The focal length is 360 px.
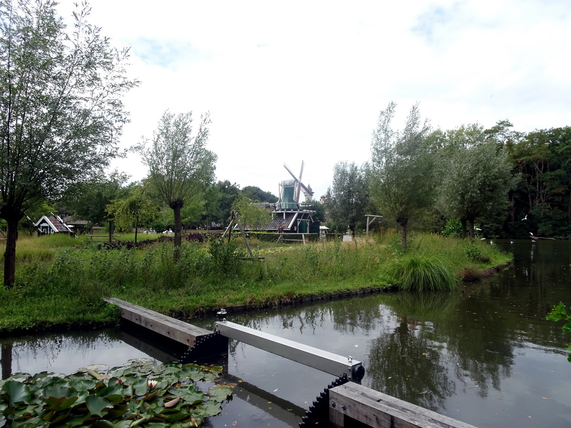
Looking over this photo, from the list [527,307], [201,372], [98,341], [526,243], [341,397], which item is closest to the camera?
[341,397]

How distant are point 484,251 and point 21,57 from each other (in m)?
18.2

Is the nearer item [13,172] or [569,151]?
[13,172]

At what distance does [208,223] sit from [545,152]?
148 ft

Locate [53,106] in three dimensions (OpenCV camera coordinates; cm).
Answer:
(-420, -195, 660)

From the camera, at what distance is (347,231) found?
112 feet

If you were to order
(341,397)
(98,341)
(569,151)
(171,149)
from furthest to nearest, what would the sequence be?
(569,151) > (171,149) > (98,341) > (341,397)

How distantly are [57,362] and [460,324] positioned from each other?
22.1ft

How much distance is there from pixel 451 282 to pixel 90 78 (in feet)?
34.7

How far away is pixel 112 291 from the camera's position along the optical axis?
24.5 feet

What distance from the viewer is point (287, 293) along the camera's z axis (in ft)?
28.0

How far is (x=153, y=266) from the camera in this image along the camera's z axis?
27.1 ft

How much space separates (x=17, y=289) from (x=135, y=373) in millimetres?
4421

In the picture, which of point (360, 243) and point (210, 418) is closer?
point (210, 418)

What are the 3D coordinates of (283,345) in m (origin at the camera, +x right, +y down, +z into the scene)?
(-0.02, 1.50, 4.14)

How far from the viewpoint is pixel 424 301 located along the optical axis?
9.34 m

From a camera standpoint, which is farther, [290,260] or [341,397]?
[290,260]

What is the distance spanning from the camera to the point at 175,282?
8148 millimetres

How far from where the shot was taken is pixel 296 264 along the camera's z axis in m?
10.8

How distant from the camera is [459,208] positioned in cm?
1844

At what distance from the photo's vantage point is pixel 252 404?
12.3 feet

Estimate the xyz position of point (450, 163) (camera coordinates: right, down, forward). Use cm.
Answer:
(909, -281, 2012)

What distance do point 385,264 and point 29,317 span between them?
958 centimetres
